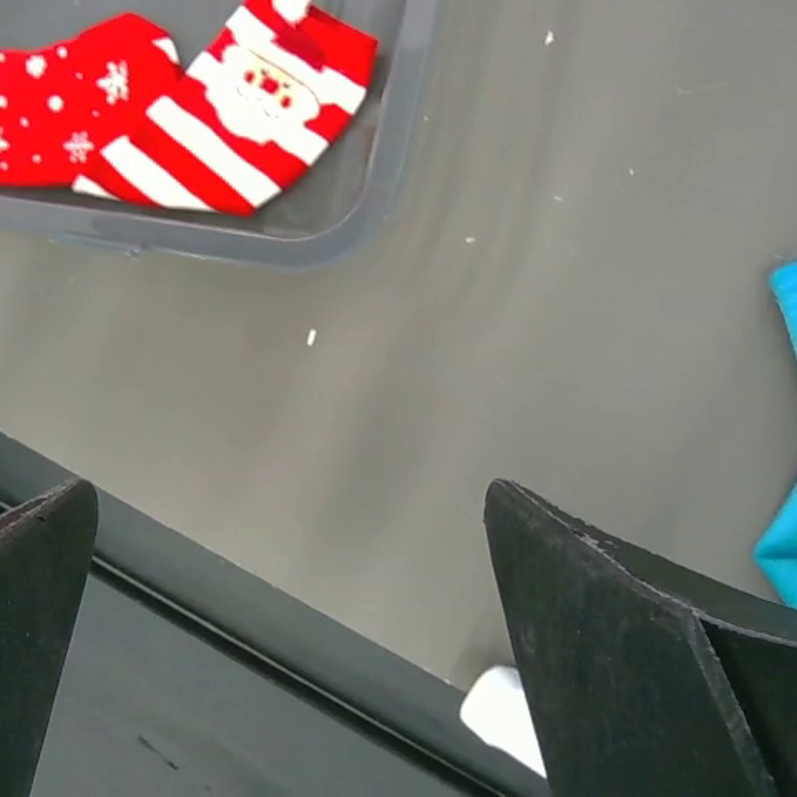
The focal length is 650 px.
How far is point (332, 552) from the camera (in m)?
0.317
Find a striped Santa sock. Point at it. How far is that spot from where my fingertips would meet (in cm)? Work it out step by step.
Where the fingertips would meet: at (289, 492), depth ~ 14.9 cm
Striped Santa sock: at (259, 107), depth ~ 32.3 cm
Forward = object depth - fingertip depth = 32.3 - 14.9 = 17.4 cm
Right of the fingertips ~ -1.9 cm
Down from the fingertips ~ -16.8 cm
Straight-line distance = sqrt(forward**2 + right**2 + down**2) = sqrt(17.4**2 + (-1.9)**2 + (-16.8)**2) = 24.3 cm
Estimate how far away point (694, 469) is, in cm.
28.9
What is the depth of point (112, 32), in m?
0.343
